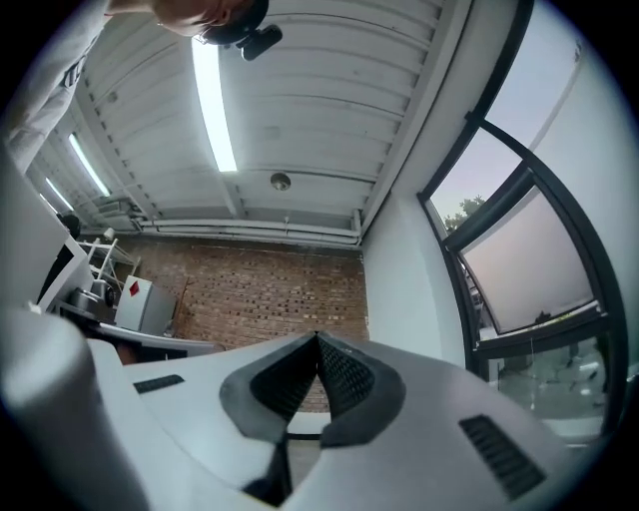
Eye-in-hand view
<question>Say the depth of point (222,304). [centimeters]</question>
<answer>about 167.2 cm</answer>
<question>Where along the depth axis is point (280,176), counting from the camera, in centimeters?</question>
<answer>about 121.0 cm</answer>
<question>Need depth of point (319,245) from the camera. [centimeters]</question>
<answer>about 217.1 cm</answer>
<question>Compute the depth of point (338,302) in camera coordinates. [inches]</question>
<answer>about 72.8 in</answer>
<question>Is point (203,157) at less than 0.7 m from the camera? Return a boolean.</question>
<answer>false</answer>
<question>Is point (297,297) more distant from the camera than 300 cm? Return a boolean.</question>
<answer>false</answer>
